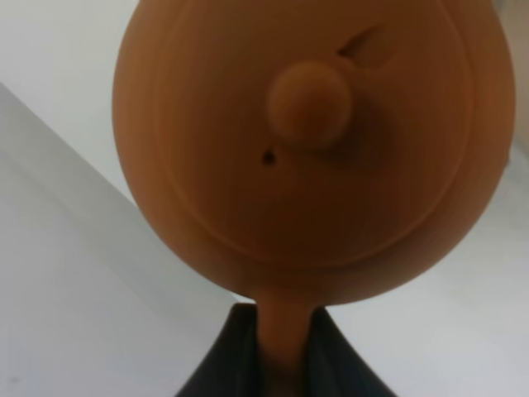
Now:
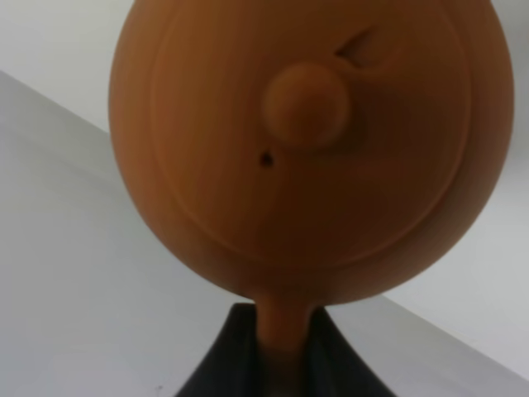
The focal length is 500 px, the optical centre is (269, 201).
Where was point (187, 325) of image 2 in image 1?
[60, 320]
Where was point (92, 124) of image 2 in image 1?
[13, 92]
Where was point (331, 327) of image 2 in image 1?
on the gripper
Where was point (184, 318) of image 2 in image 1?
[59, 311]
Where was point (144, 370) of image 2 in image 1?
[1, 357]
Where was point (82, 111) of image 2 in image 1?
[5, 76]
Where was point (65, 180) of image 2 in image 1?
out of view
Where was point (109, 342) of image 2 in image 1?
out of view
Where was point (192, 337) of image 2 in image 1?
[62, 333]
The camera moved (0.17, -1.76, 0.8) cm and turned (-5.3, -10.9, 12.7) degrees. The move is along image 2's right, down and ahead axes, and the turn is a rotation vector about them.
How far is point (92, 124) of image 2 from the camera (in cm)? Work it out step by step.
Match in image 1: (13, 92)
Lens distortion: small
With the camera's turn undone = (13, 92) rotated by (5.3, 10.9, -12.7) degrees = (98, 99)
Disparity in y = 99 - 124 = -25 px
Pixels from centre = 99 - 201 = -102 px
Depth = (focal length * move down - pixels from centre * move ahead) / disparity = (500 * (-1.76) - (-102) * 0.8) / (-25) = (-880 - (-81.6)) / (-25) = -798.4 / (-25) = 31.9 cm
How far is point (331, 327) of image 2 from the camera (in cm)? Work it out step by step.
Match in image 1: it moves with the camera, so can't triangulate
Depth by eye ≈ 10.6 cm
